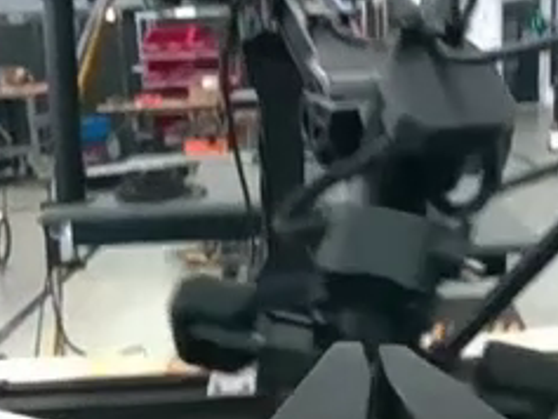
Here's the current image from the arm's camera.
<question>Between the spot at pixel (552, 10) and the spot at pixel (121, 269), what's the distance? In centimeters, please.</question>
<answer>The Euclidean distance from the spot at pixel (552, 10) to the spot at pixel (121, 269) measures 324.0 cm.</answer>
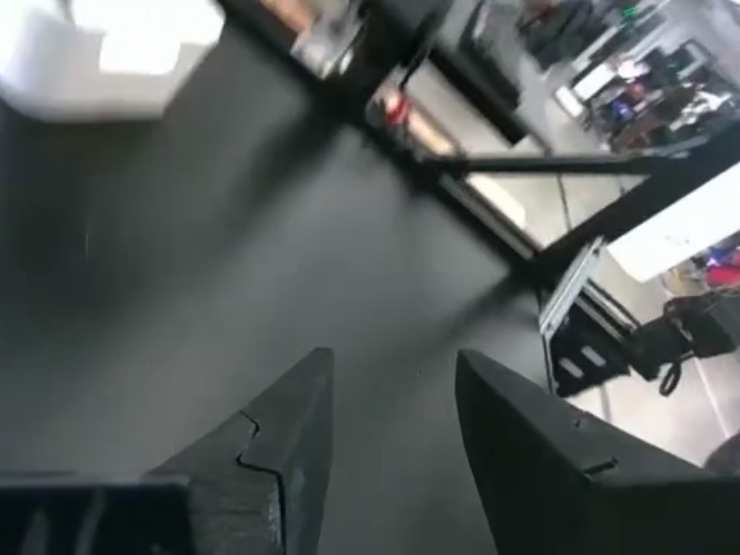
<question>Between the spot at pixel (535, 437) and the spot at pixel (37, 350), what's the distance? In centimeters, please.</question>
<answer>The Euclidean distance from the spot at pixel (535, 437) to the spot at pixel (37, 350) measures 24.9 cm.</answer>
